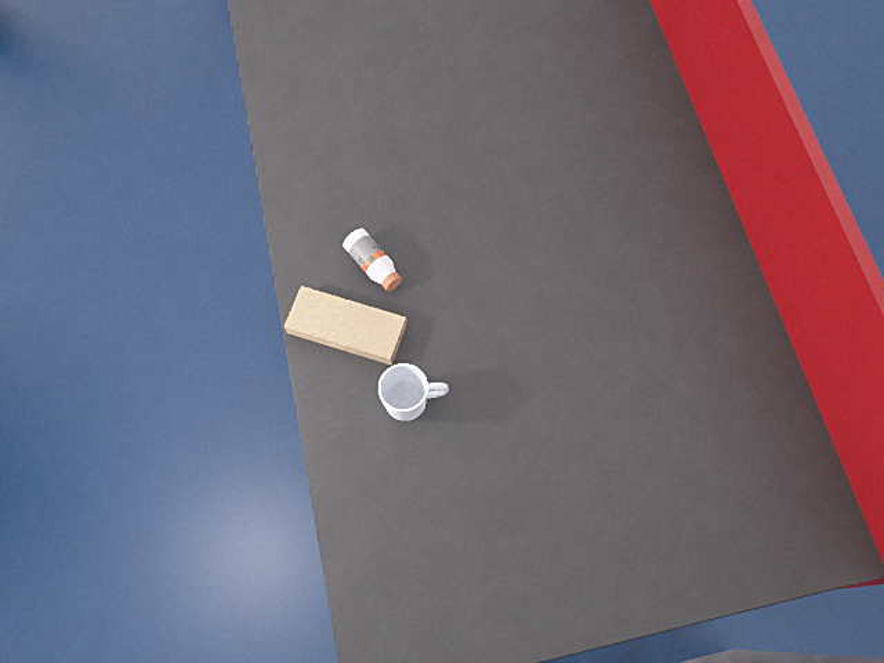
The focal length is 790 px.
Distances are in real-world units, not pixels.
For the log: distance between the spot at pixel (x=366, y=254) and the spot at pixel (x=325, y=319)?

Approx. 0.120 m

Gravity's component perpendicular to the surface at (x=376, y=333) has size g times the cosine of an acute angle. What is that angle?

Approx. 0°

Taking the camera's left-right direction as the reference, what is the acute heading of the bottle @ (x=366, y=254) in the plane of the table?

Approx. 51°

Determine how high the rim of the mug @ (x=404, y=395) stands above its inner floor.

Approx. 0.064 m

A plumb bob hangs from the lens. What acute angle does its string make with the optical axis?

Approx. 21°

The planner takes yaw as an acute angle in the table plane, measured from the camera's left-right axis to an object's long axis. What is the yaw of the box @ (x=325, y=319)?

Approx. 18°

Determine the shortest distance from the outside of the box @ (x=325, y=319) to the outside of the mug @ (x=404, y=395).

Approx. 0.027 m

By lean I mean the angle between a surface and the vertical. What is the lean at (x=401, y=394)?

Approx. 90°

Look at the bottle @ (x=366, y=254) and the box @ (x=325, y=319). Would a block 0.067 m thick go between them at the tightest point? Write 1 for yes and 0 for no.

0

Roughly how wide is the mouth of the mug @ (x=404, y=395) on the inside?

Approx. 0.065 m

